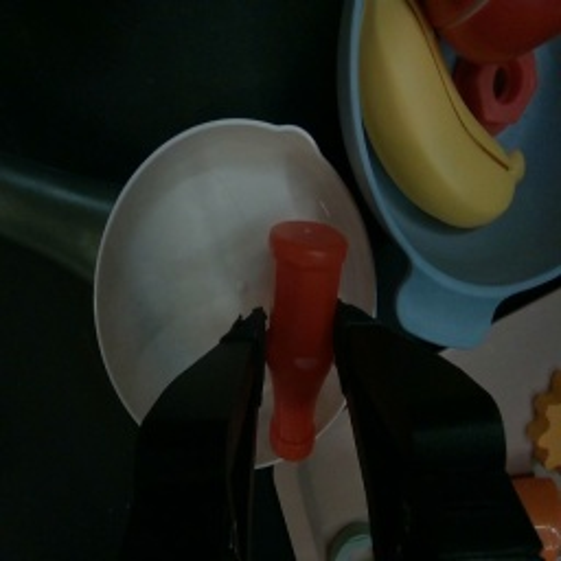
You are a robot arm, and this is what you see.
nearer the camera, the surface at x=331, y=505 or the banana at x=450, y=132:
banana at x=450, y=132
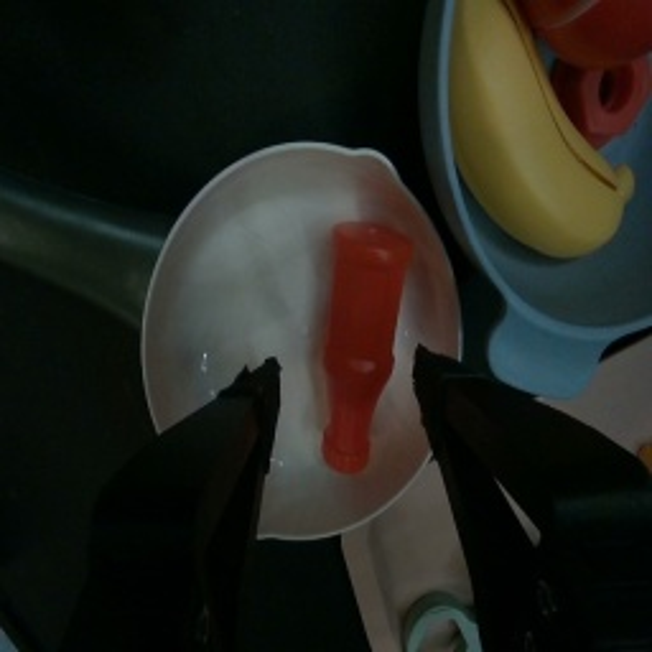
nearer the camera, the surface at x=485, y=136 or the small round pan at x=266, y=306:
surface at x=485, y=136
